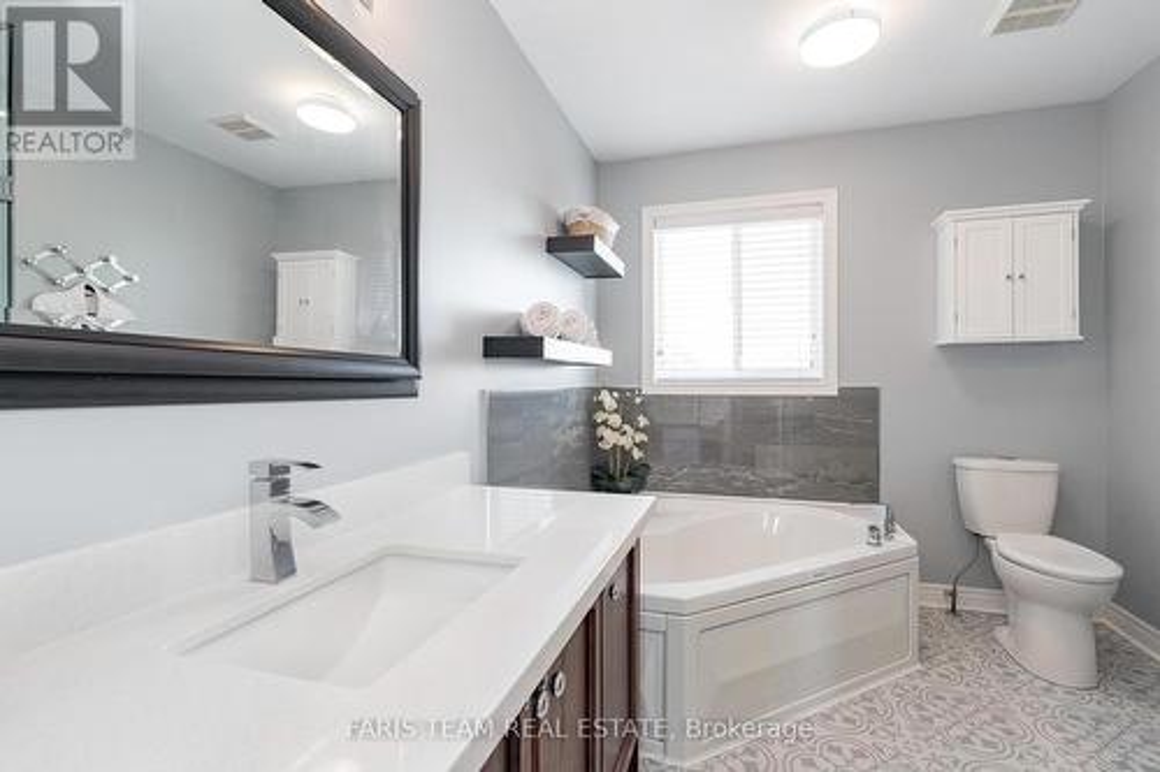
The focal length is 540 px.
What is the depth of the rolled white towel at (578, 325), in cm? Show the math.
Endpoints: (576, 309), (576, 342)
True size: about 14.4 cm
Apparent size = 342 - 309 = 33 px
Distance from the camera = focal length * true size / apparent size = 540 * 14.4 / 33 = 235.6 cm
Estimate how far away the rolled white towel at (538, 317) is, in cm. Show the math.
Endpoints: (519, 319), (561, 319)
True size: about 16.1 cm
Apparent size = 561 - 519 = 42 px
Distance from the camera = focal length * true size / apparent size = 540 * 16.1 / 42 = 207.0 cm
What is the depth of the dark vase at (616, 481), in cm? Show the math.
Endpoints: (590, 480), (648, 478)
True size: about 32.3 cm
Apparent size = sqrt((648 - 590)^2 + (480 - 478)^2) = 58 px
Distance from the camera = focal length * true size / apparent size = 540 * 32.3 / 58 = 300.7 cm
